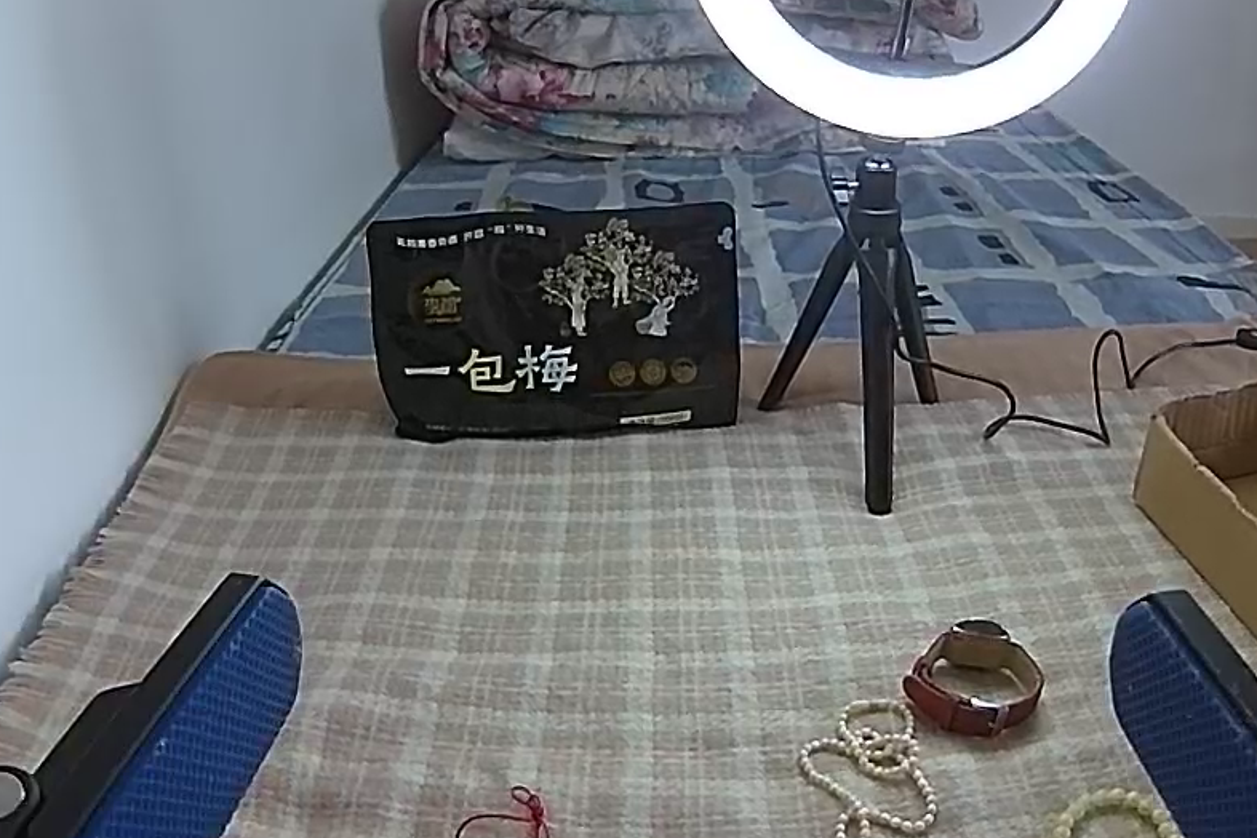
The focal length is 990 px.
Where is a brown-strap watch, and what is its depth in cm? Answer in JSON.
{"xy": [981, 646], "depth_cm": 43.4}
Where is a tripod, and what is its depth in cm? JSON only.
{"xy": [873, 258], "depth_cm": 57.3}
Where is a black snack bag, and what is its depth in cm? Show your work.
Position in the image: (510, 322)
Opposite edges: (375, 329), (737, 313)
Size in pixels = sqrt((737 - 375)**2 + (329 - 313)**2) = 362 px
Physical size ~ 23.2 cm
Distance from the camera = focal length * physical size / size in pixels = 990 * 23.2 / 362 = 63.4 cm
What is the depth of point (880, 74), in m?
0.525
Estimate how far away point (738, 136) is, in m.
1.306
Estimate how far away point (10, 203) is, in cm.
44.8
